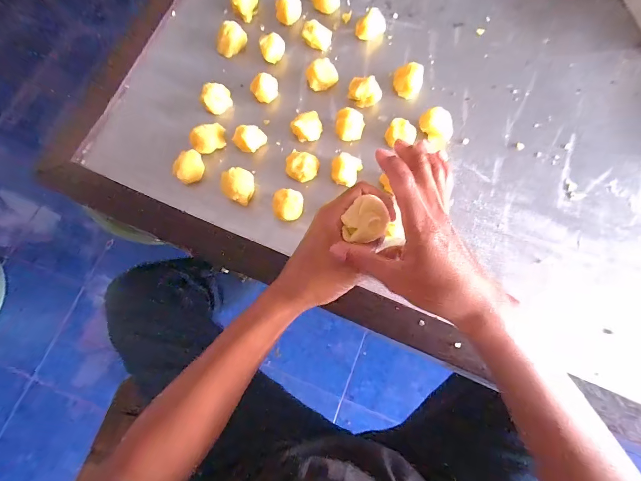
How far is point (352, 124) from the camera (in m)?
0.36
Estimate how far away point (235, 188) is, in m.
0.34
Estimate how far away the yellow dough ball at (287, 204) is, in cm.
35.2
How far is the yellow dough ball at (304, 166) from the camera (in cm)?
36.3
